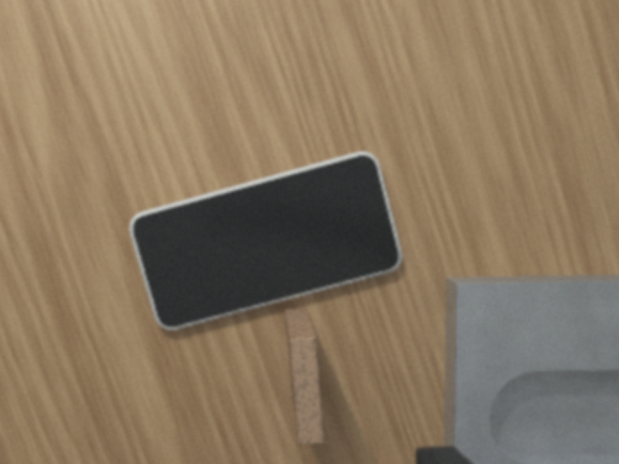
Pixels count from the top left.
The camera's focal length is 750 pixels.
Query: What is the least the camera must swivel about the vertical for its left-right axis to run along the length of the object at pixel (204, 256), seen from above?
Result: About 15°
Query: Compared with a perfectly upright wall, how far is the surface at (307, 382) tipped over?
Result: About 89°
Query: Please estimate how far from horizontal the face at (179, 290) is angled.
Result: About 0°
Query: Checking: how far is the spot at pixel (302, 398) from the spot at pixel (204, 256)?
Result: About 0.106 m
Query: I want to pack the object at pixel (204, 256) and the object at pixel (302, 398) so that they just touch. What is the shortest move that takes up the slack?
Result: About 0.006 m
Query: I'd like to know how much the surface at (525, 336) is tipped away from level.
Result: About 0°
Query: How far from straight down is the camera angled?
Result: About 6°
